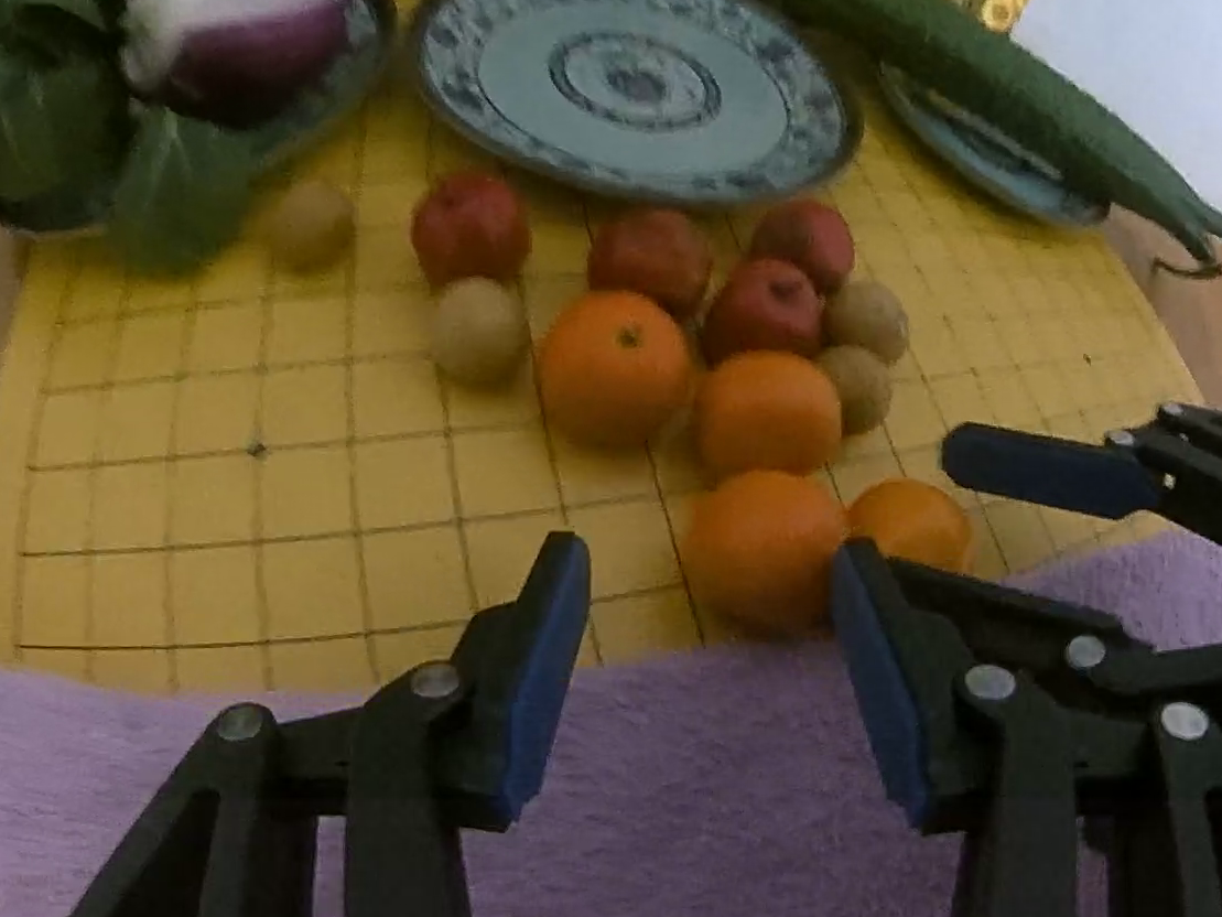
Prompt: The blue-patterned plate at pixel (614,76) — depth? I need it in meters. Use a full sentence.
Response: Along the camera's viewing axis, the blue-patterned plate at pixel (614,76) is 0.240 meters out.

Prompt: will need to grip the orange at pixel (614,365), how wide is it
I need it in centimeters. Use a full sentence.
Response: The estimated width of the orange at pixel (614,365) is 3.5 centimeters.

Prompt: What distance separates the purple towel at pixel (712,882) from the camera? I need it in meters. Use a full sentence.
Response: From the lens, the purple towel at pixel (712,882) is about 0.107 meters away.

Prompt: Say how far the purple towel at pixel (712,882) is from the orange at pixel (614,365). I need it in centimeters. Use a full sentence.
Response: A straight line from the purple towel at pixel (712,882) to the orange at pixel (614,365) would be 11.1 centimeters long.

